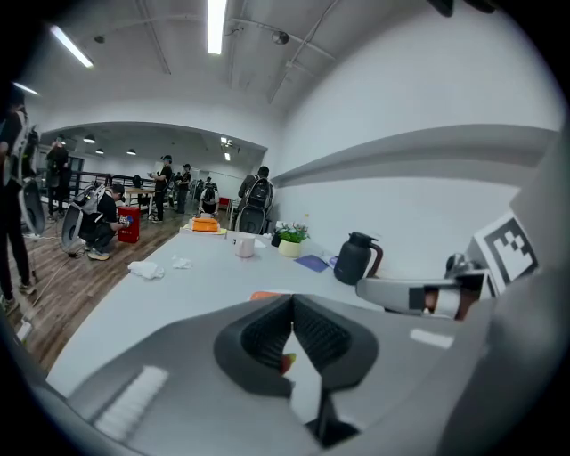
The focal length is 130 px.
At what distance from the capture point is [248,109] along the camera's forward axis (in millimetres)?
2130

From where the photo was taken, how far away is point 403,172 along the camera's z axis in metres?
0.563

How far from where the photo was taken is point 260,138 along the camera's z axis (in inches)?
94.29

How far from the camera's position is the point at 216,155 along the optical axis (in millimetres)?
3743

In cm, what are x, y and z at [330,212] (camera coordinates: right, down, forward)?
(36.3, -12.5, 107.7)

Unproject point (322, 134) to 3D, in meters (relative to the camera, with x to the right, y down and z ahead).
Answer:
(0.331, -0.857, 1.076)

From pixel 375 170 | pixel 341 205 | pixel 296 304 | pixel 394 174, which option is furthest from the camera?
pixel 341 205

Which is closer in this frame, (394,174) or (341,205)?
(394,174)

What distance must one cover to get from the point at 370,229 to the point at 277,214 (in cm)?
166.9

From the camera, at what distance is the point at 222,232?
77.8cm

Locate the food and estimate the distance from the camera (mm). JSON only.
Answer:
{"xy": [264, 293], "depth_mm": 287}

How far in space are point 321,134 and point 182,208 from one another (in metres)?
4.539

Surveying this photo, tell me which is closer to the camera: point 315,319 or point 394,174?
point 315,319

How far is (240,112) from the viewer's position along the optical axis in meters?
2.094

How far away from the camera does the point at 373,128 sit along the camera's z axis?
1.933 feet

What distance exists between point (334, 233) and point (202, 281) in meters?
0.910

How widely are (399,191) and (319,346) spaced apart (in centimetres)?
81.9

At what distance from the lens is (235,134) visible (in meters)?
2.184
